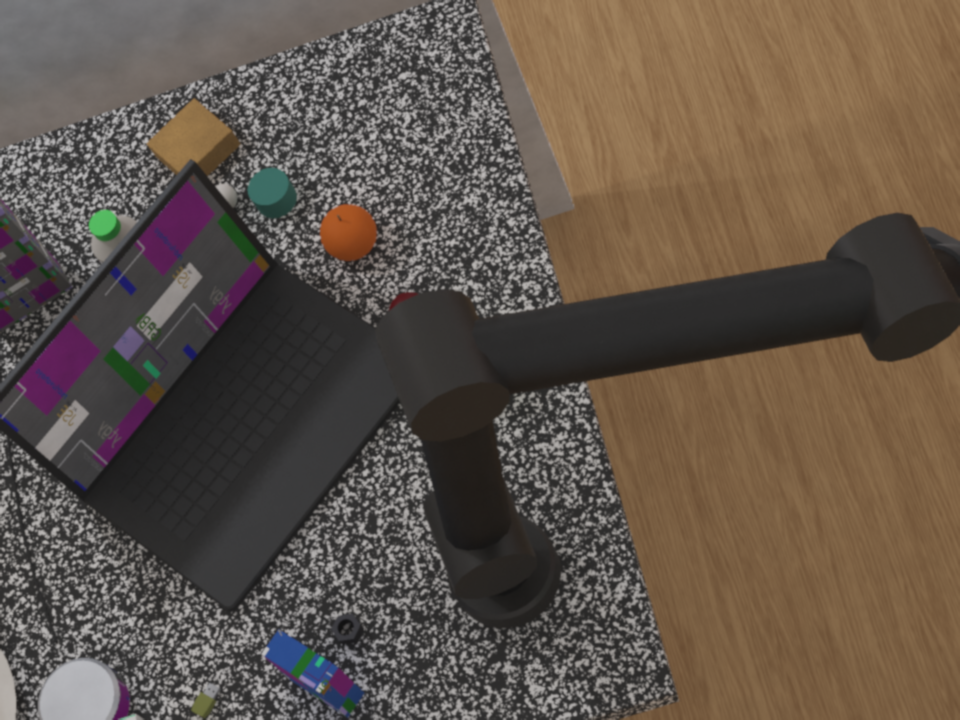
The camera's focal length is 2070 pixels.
is the cylinder located at (272,193) behind the box located at (313,673) depth-wise
(yes/no)
Answer:
yes
What's the distance from my viewpoint to the laptop located at (200,392)? A rough figure will do.
Answer:
7 ft
How far into the scene is pixel (258,546), counting from the camera? A rough figure will do.
Answer:
7 ft
Let me know the depth of pixel (650,275). A rough figure will do.
Answer:
9 ft
i need the depth for pixel (89,453)
A rough figure will do.
Answer:
7 ft
What is the depth value of pixel (206,533)? A rough figure will do.
Answer:
7 ft
